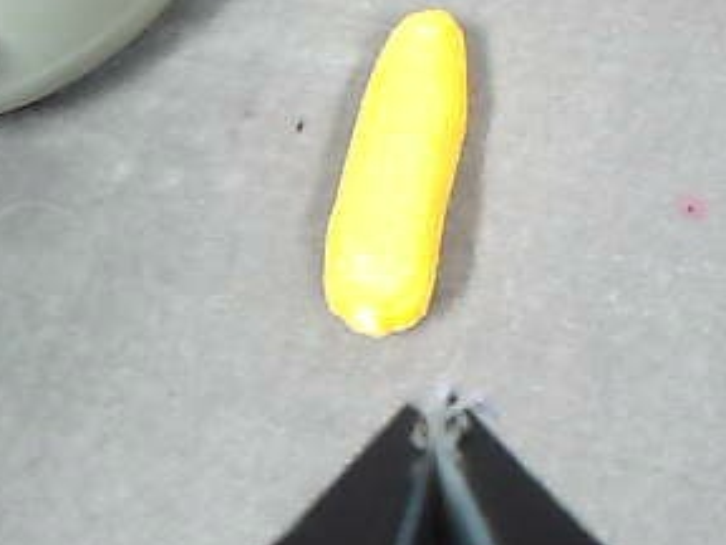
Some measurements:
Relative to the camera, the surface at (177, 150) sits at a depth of 18.5in.
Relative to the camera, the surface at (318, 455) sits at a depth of 16.1in.
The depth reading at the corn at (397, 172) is 15.9in.
